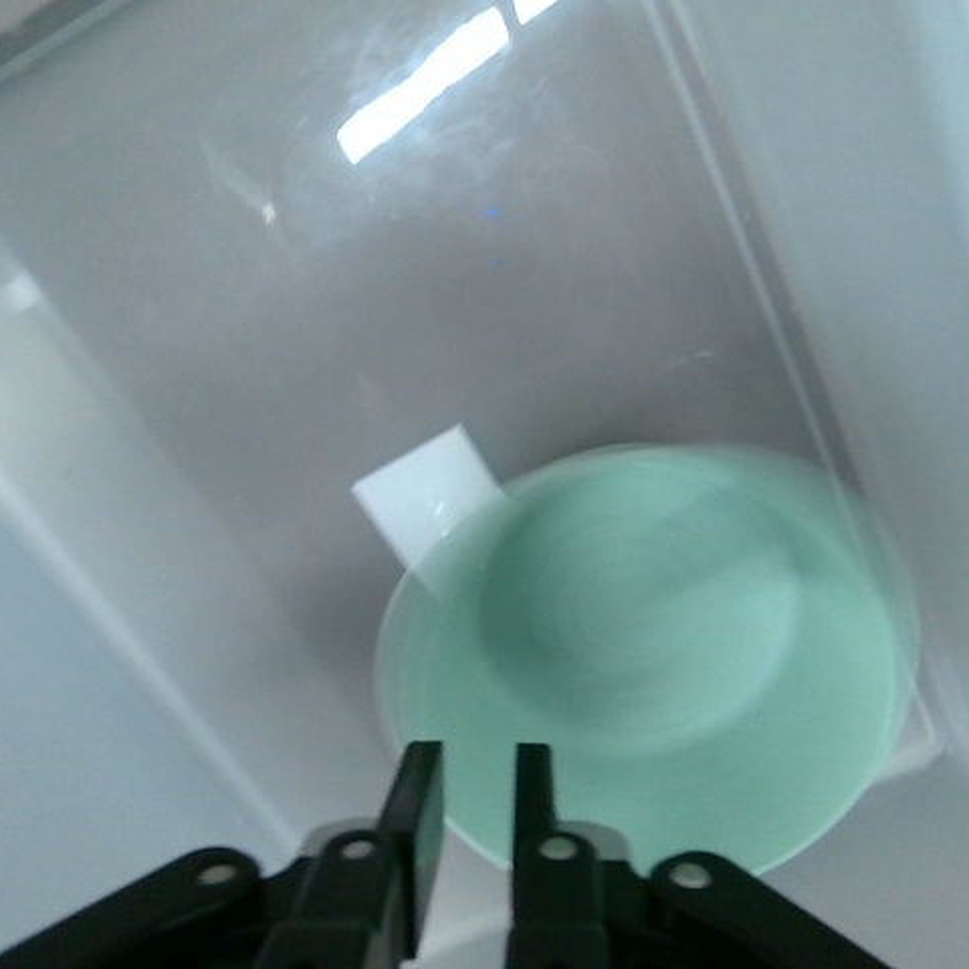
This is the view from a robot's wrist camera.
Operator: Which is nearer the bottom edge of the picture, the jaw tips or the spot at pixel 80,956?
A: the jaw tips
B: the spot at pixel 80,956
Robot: B
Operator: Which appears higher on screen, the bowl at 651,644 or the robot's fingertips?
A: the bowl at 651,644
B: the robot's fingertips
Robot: A
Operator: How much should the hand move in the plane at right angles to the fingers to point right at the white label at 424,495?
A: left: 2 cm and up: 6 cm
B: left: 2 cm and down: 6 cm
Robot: A
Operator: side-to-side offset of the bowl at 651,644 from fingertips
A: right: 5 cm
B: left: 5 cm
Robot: A
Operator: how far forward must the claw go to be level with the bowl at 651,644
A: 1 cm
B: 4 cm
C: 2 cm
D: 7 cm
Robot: D
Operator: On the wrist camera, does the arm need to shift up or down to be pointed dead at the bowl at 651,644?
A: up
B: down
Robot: A
